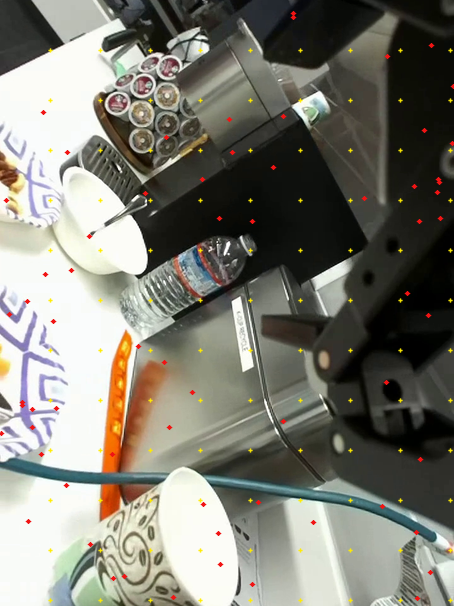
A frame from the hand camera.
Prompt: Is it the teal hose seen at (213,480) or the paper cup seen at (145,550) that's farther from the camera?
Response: the teal hose

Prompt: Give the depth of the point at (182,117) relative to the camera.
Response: 73.7 cm

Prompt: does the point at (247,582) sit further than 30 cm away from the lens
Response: yes

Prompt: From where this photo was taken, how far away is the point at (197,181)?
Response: 70.3 cm

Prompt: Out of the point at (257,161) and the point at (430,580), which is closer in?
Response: the point at (430,580)

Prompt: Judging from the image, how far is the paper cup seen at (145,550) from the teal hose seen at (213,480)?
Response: 9.5 cm

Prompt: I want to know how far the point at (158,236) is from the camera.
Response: 67.7 cm

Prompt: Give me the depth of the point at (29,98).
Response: 63.4 cm

